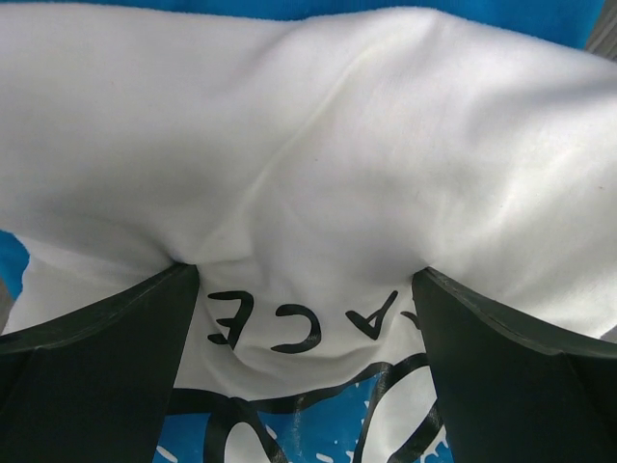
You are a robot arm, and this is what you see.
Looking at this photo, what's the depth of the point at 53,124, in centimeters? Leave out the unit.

11.5

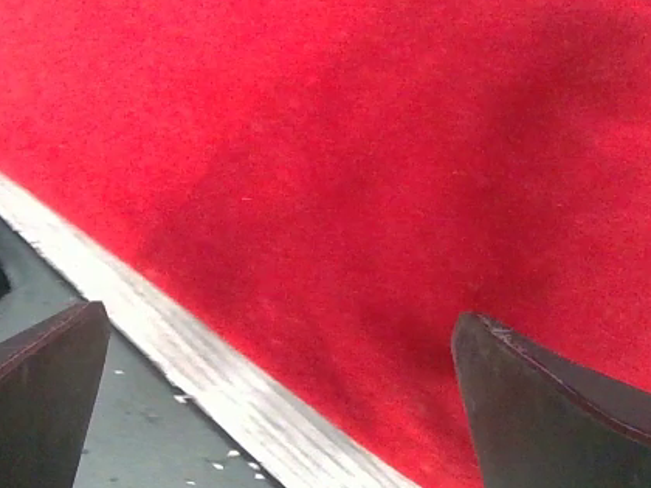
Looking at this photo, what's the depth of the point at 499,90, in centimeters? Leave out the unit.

14.8

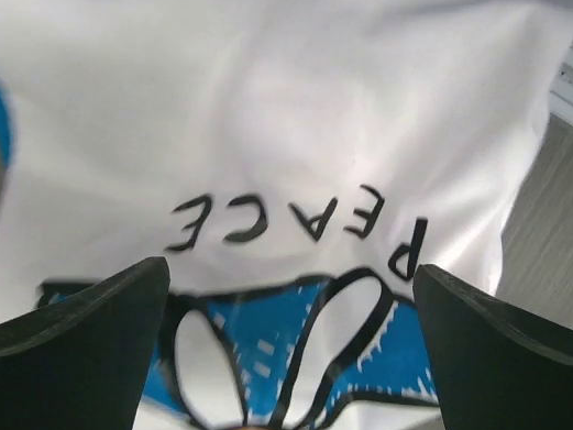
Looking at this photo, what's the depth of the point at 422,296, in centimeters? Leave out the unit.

14.1

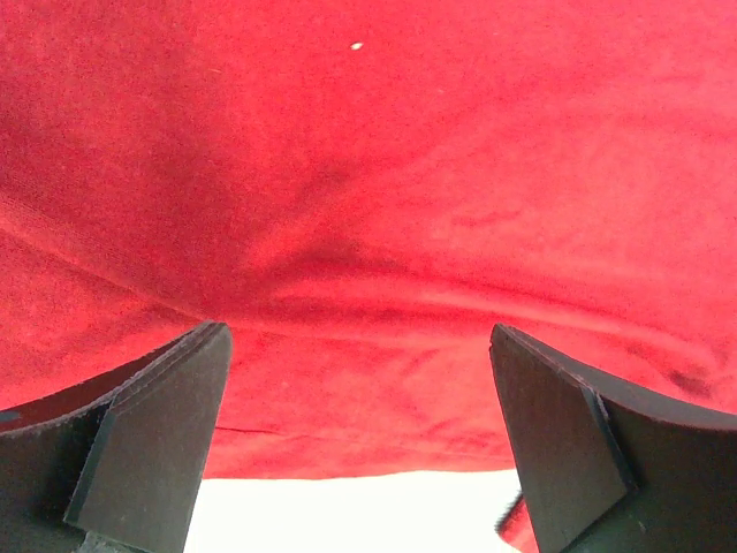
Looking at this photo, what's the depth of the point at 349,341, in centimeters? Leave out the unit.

20.4

